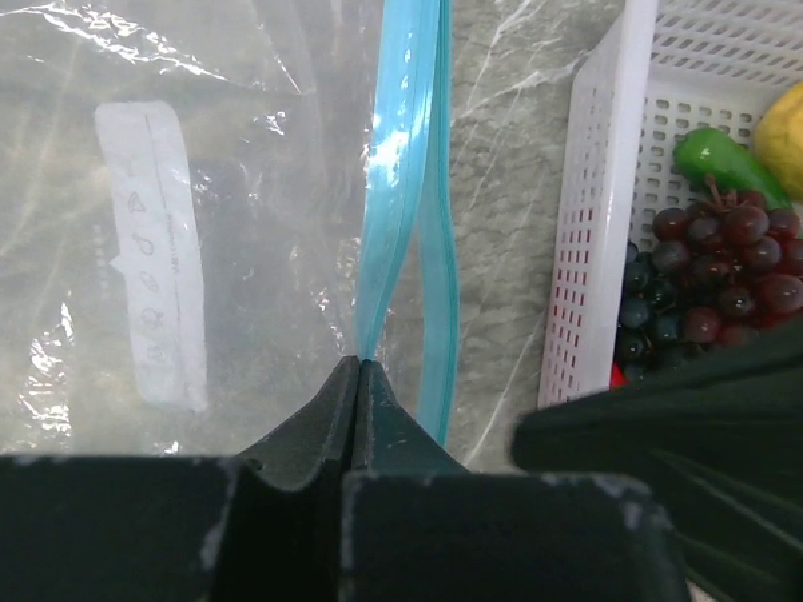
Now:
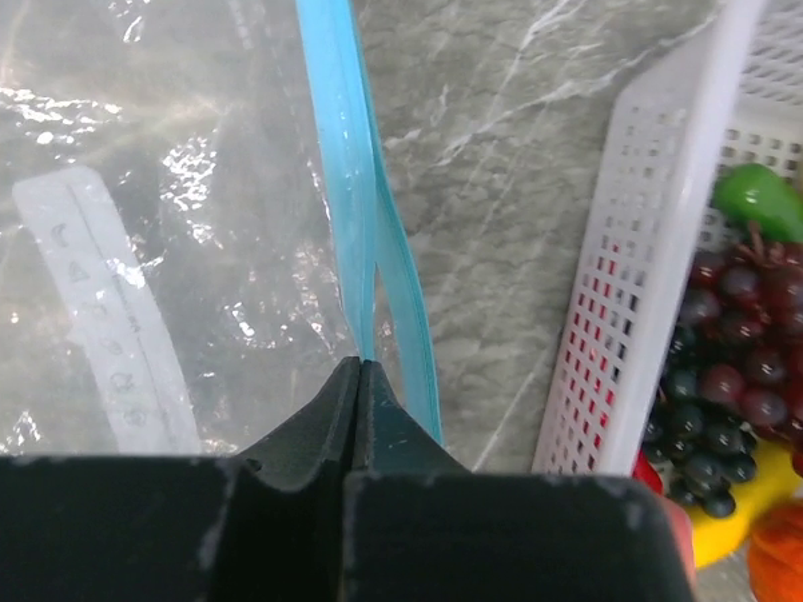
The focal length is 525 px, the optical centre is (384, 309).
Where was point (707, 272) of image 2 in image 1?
[673, 224]
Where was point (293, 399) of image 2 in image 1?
[312, 363]
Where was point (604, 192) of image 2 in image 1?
[575, 159]
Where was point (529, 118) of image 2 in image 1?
[504, 103]
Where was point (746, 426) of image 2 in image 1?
hidden
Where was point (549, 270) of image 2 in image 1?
[537, 237]
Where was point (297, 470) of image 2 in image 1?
on the gripper
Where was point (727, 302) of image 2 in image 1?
[696, 250]
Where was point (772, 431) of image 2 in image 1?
hidden
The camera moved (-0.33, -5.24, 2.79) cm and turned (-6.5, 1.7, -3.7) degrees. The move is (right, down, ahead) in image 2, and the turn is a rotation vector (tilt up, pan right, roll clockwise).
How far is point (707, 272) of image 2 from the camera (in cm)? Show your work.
Same point in image 1: (673, 224)
Lens distortion: small
Corrected for the turn = (673, 224) rotated by (6.5, -1.7, 3.7) degrees = (666, 182)
Parallax in y = 182 - 272 = -90 px
Pixels from centre = 182 - 309 = -127 px
Depth = (focal length · move down - pixels from centre · move ahead) / parallax = (525 · (-5.24) - (-127) · 2.79) / (-90) = (-2751 - (-354.33)) / (-90) = -2396.67 / (-90) = 26.6 cm
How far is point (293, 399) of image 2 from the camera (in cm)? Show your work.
Same point in image 1: (312, 363)
Lens distortion: small
Corrected for the turn = (312, 363) rotated by (6.5, -1.7, 3.7) degrees = (295, 298)
Parallax in y = 298 - 399 = -101 px
Pixels from centre = 298 - 309 = -11 px
Depth = (focal length · move down - pixels from centre · move ahead) / parallax = (525 · (-5.24) - (-11) · 2.79) / (-101) = (-2751 - (-30.69)) / (-101) = -2720.31 / (-101) = 26.9 cm
